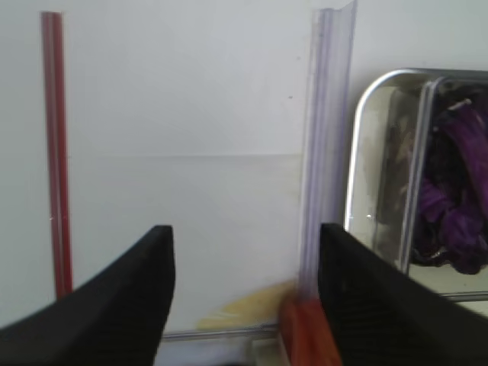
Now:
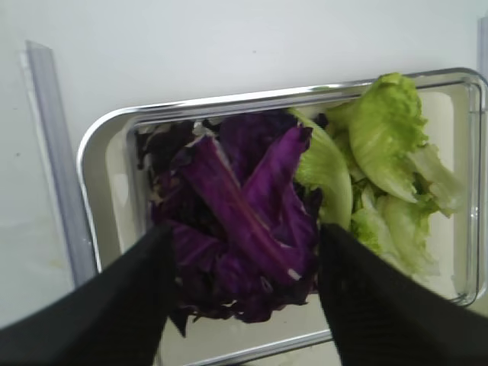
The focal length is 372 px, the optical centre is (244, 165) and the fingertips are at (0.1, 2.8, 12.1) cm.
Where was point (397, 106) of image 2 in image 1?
out of view
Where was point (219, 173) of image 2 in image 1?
[479, 135]
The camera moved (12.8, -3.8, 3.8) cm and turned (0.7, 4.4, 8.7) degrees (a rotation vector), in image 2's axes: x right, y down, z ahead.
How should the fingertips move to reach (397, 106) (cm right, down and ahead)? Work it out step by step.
In image 1: out of view, so can't triangulate
Estimated depth ≈ 17.8 cm
Right of the camera = (x − centre x) × depth ÷ focal length = (397 − 244) × 17.8 ÷ 372 = 7.3 cm
Down from the camera = (y − centre y) × depth ÷ focal length = (106 − 165) × 17.8 ÷ 372 = -2.8 cm
From the fingertips = (right, down, depth) − fingertips = (7.3, -2.8, 17.8) − (0.1, 2.8, 12.1) = (7.2, -5.6, 5.7) cm
Would the fingertips close on that exact spot? no
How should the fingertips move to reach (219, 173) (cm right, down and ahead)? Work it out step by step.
In image 1: (479, 135)
Lens distortion: small
With the camera's turn undone = (479, 135) rotated by (-0.7, -4.4, -8.7) degrees = (434, 109)
Disparity in x = 434 − 219 = 215 px
Pixels from centre = 434 − 244 = 190 px
Depth = (focal length × move right − pixels from centre × move ahead) ÷ disparity = (372 × 12.8 − 190 × 3.8) ÷ 215 = (4761.6 − 722) ÷ 215 = 4039.6 ÷ 215 = 18.8 cm
Right of the camera = (x − centre x) × depth ÷ focal length = (219 − 244) × 18.8 ÷ 372 = -1.3 cm
Down from the camera = (y − centre y) × depth ÷ focal length = (173 − 165) × 18.8 ÷ 372 = 0.4 cm
From the fingertips = (right, down, depth) − fingertips = (-1.3, 0.4, 18.8) − (0.1, 2.8, 12.1) = (-1.4, -2.4, 6.7) cm
Would the fingertips close on that exact spot? no
